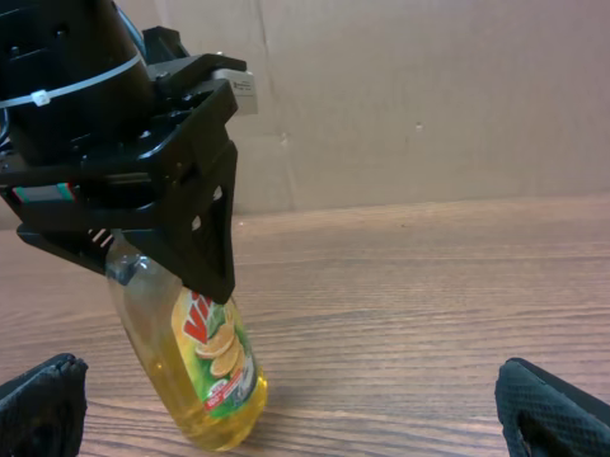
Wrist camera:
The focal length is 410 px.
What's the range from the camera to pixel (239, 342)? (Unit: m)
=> It's roughly 0.233 m from the lens.
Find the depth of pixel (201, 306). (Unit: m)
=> It's 0.204 m away.
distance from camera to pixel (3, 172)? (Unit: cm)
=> About 15.2 cm.
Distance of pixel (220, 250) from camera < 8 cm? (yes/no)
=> no
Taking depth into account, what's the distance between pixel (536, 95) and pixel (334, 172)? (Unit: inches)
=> Somewhere around 11.1 in.
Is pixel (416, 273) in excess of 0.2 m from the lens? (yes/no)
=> yes
